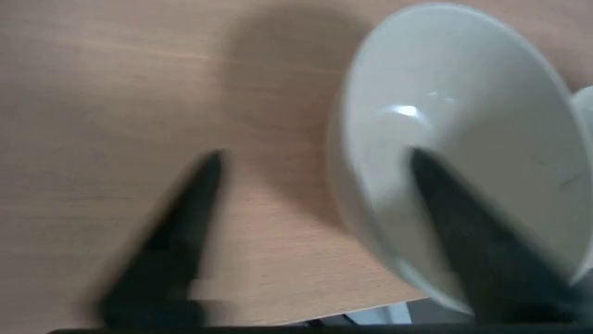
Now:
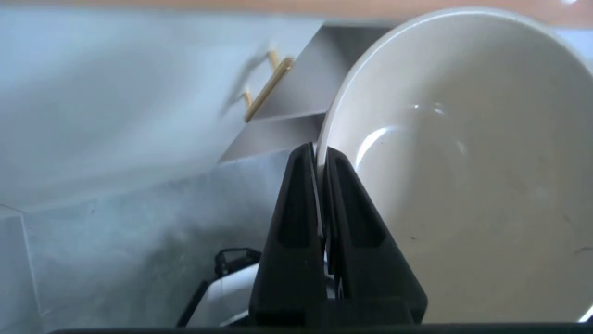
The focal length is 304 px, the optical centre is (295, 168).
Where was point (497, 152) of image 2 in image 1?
out of view
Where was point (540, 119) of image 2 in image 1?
out of view
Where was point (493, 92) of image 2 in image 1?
out of view
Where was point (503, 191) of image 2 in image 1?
out of view
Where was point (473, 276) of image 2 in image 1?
out of view
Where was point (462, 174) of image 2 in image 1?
out of view
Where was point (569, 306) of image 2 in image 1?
out of view
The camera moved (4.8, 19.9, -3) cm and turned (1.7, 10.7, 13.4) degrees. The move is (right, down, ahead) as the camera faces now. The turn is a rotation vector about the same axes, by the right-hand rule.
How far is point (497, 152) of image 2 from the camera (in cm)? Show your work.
Match in image 1: out of view, so can't triangulate
Depth ≈ 16.8 cm
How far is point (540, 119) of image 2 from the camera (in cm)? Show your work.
Match in image 1: out of view, so can't triangulate
Depth ≈ 15.2 cm
